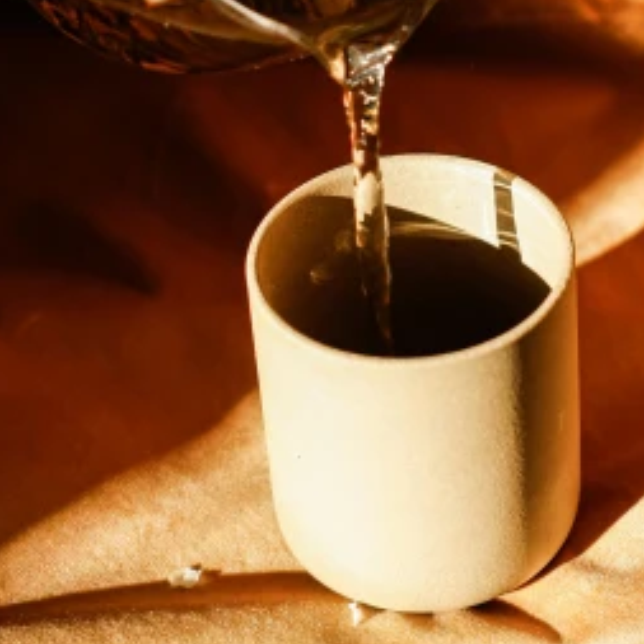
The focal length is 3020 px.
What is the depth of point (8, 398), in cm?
85.4
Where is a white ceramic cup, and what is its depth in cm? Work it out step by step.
Pixel: (426, 418)
Opposite edges: (406, 154), (431, 607)
Apparent size = sqrt((431 - 406)**2 + (607 - 154)**2) = 454 px
Real size ~ 11.1 cm
Depth = focal length * real size / apparent size = 3020 * 11.1 / 454 = 73.8 cm
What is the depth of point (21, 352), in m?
0.872
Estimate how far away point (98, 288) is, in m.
0.902
